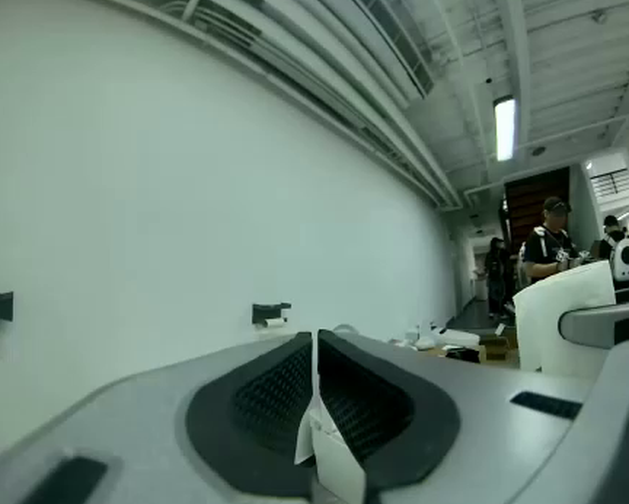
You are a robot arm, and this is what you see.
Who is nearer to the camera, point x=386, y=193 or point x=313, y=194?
Point x=313, y=194
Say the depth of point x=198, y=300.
0.90 m
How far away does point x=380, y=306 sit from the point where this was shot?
1.98 m
